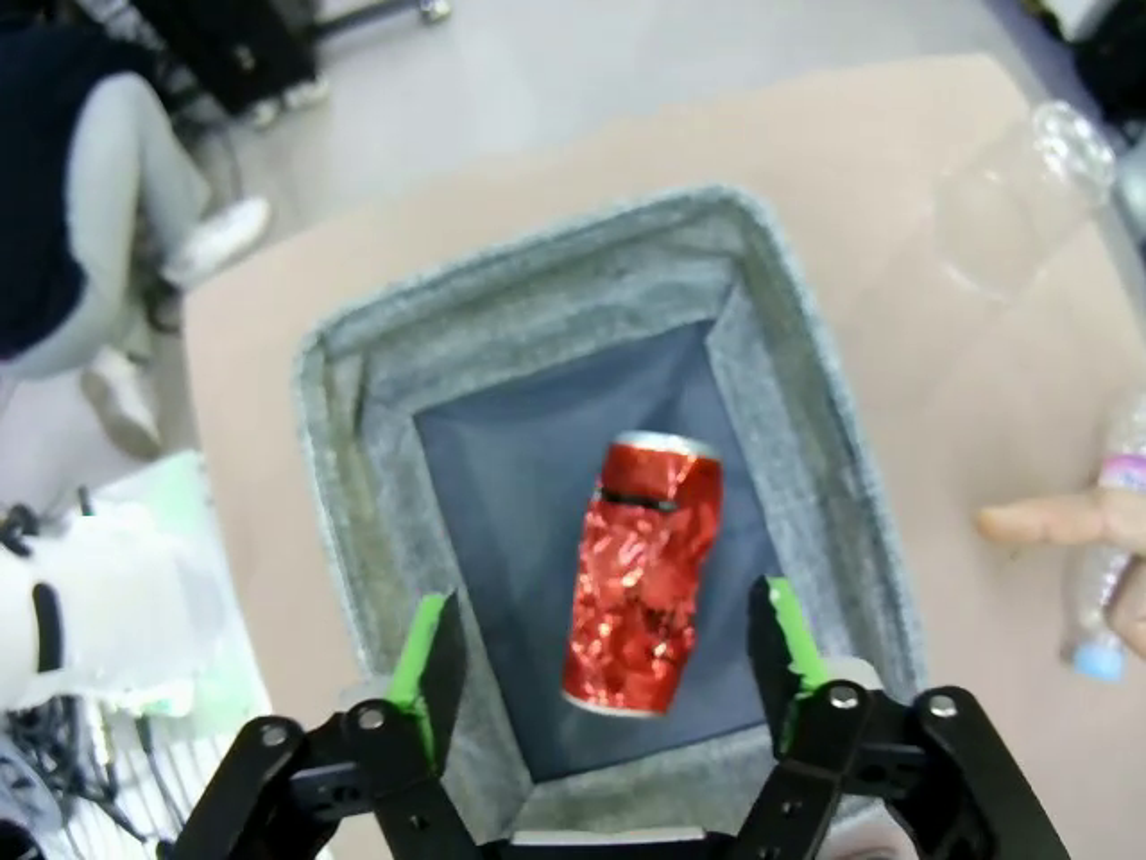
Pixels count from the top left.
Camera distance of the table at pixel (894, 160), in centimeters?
34.5 cm

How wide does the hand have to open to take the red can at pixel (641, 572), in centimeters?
5.5 cm

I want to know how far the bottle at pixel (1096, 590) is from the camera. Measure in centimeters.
27.7 cm

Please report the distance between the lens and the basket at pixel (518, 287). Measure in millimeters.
314 mm

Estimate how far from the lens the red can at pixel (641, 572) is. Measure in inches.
11.1 in

